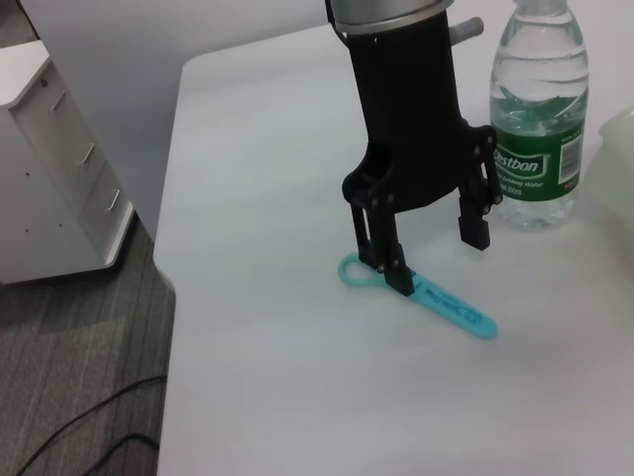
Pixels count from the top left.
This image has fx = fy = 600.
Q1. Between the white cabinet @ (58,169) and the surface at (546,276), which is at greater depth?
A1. The white cabinet @ (58,169)

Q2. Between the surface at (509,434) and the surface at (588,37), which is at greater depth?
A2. The surface at (588,37)

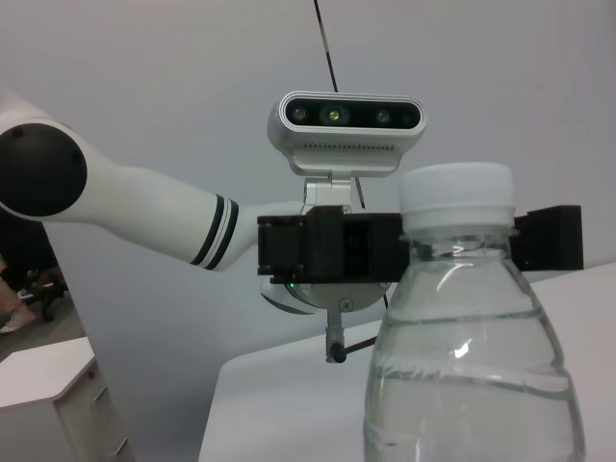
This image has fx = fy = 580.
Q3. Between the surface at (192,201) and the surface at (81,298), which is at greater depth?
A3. The surface at (81,298)

